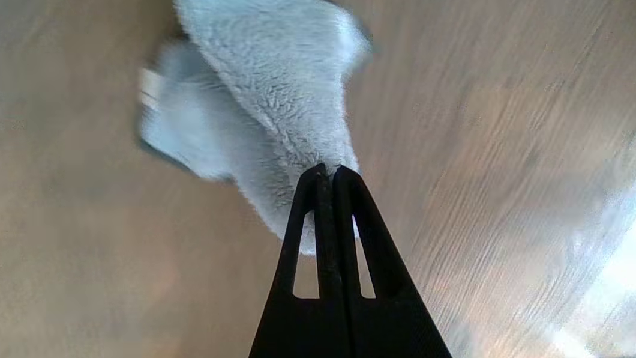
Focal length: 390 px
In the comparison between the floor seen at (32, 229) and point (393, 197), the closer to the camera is the floor seen at (32, 229).
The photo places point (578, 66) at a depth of 14 in.
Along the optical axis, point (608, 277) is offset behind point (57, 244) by 15 in.
